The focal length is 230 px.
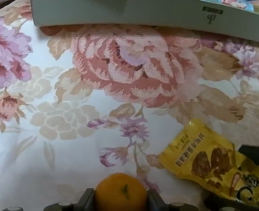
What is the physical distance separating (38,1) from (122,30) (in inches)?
3.80

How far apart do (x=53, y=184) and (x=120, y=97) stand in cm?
11.6

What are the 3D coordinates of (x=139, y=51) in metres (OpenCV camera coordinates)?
(0.011, -0.061, 0.256)

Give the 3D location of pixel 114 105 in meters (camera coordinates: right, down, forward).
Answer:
(-0.015, 0.000, 0.233)

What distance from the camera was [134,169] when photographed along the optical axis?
181mm

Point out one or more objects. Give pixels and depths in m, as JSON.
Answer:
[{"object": "yellow snack pouch", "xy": [212, 164], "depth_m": 0.174}, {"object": "grey tray", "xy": [166, 14], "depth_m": 0.221}, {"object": "small orange", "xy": [121, 201], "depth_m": 0.125}, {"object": "floral bedspread", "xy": [25, 123], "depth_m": 0.204}]

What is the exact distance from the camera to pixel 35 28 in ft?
0.80

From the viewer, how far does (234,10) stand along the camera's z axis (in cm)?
21.7

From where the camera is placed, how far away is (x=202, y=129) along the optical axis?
19.8cm

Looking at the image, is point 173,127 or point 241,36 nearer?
point 173,127

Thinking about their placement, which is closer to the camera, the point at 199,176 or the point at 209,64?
the point at 199,176

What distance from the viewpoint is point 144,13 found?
21.9 cm

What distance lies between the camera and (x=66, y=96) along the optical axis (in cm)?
23.6

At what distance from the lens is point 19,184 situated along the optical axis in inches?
5.99

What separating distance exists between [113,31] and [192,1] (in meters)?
0.09

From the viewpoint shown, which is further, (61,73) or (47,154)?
(61,73)

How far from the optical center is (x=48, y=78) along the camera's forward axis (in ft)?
0.81

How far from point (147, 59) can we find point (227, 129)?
11.5 cm
